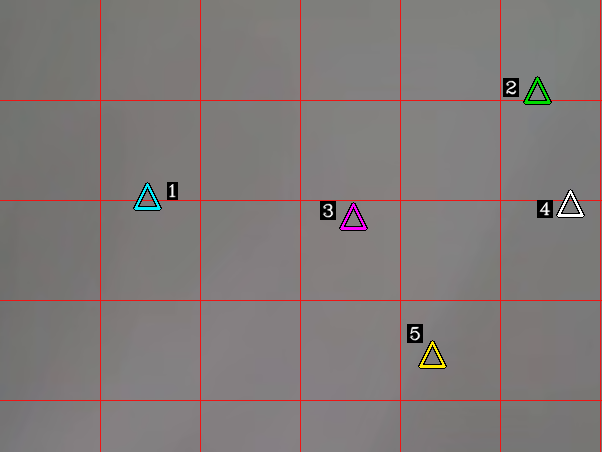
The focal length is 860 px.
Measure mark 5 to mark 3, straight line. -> Approximately 4.5 inches
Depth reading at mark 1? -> Approximately 28.1 inches
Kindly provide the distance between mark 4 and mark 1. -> Approximately 14.0 inches
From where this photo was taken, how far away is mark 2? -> Approximately 20.5 inches
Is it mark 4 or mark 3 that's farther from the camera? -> Mark 3
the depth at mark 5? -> Approximately 20.7 inches
